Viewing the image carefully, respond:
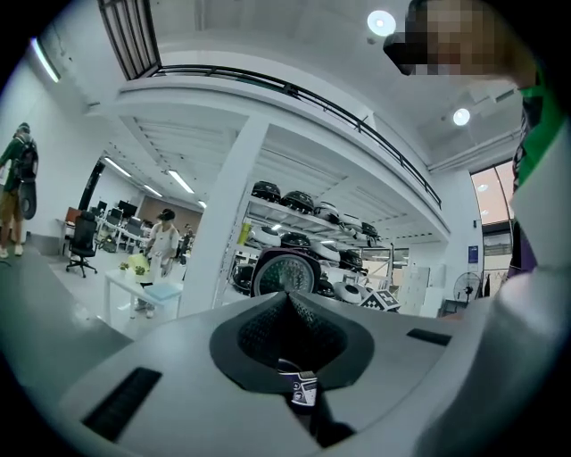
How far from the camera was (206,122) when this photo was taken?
1261 mm

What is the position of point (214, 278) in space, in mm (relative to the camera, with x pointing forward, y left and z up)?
(858, 500, -362)

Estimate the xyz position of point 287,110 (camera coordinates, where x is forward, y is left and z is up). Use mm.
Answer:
(1225, -23, 1302)

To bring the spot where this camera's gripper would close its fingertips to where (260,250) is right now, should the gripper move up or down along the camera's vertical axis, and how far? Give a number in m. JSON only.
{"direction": "down", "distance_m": 0.134}

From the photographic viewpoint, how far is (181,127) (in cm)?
153.9

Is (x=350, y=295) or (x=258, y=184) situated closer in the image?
(x=258, y=184)

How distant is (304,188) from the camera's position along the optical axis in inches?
111.27

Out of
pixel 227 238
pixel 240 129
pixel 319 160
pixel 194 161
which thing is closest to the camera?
pixel 227 238

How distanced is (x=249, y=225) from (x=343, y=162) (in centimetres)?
131.8

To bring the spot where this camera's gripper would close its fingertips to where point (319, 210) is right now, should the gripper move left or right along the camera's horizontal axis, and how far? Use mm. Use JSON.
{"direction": "right", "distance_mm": 349}

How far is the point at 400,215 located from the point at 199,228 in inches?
155.80

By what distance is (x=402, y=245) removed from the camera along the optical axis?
4139 millimetres

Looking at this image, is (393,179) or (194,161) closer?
(393,179)

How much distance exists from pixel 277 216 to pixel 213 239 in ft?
2.668

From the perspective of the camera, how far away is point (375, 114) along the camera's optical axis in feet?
8.227

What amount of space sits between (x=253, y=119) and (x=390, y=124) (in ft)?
12.659

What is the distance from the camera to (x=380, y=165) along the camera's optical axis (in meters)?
1.567

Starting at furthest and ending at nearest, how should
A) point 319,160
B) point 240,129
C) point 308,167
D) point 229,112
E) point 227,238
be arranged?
point 308,167
point 319,160
point 240,129
point 229,112
point 227,238

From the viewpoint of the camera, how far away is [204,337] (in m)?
0.052

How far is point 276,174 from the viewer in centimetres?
252.9

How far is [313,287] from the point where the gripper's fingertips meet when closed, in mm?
457

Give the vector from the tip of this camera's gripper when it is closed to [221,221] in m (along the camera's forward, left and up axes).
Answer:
(0.810, 0.467, 0.095)

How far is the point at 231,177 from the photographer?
97.9 centimetres

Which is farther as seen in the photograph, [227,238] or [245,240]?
[245,240]

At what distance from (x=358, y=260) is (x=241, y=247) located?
4.062 ft

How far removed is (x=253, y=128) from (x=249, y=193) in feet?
2.086

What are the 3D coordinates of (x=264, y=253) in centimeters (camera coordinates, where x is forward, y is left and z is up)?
(44.8, 7.1, -8.6)
